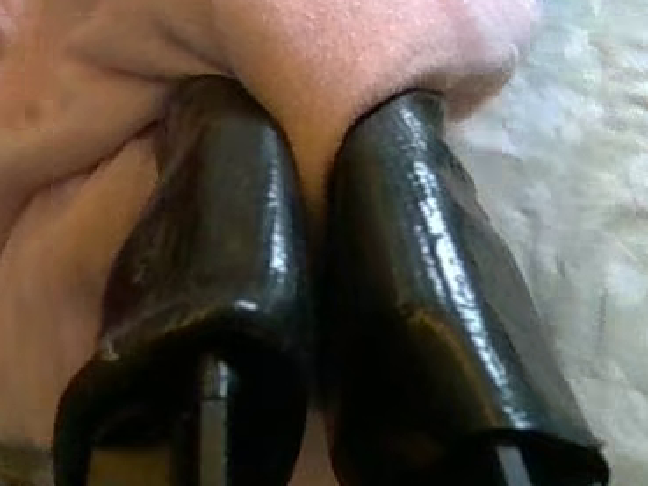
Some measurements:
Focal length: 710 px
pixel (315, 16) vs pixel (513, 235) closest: pixel (315, 16)
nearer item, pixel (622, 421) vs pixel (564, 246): pixel (622, 421)
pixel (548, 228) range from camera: 505 mm
